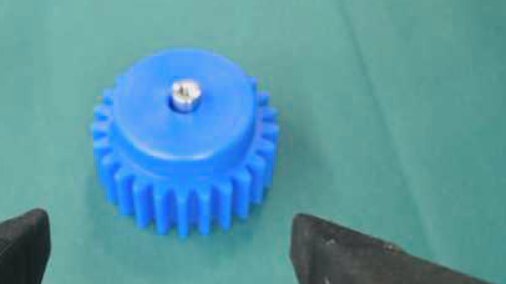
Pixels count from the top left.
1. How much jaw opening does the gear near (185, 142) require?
About 0.077 m
